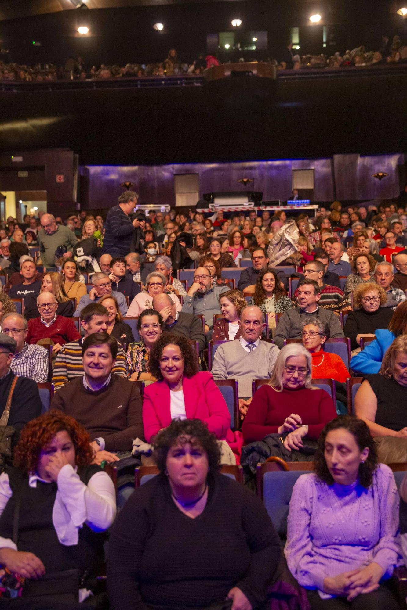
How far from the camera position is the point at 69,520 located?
1.81 m

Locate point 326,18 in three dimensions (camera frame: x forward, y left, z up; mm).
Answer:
(13664, -2872, 6671)

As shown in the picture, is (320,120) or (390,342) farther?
(320,120)

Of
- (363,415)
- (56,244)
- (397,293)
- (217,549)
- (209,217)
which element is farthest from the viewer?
(209,217)

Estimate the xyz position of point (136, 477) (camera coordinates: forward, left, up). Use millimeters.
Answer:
(2062, 236, -608)

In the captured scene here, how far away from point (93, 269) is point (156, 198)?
9.53 m

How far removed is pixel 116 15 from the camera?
14.0 m

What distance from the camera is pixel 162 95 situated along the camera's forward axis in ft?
41.5

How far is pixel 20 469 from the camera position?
6.27 feet

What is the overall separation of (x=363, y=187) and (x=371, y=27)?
368cm

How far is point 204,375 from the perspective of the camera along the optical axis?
271cm

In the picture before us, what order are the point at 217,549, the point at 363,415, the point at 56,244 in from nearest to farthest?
1. the point at 217,549
2. the point at 363,415
3. the point at 56,244

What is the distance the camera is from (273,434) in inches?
96.7

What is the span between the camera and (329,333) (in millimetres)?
3789

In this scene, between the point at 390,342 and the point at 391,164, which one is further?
the point at 391,164

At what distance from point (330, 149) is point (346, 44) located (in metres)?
2.45

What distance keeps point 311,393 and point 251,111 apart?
446 inches

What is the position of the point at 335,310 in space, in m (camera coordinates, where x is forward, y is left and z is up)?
(4.54, -1.02, -0.04)

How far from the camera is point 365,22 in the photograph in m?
13.6

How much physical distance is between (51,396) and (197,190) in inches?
511

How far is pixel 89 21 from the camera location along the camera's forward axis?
1390 centimetres

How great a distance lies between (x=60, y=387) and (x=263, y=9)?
13104 millimetres

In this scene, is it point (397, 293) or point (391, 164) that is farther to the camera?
point (391, 164)
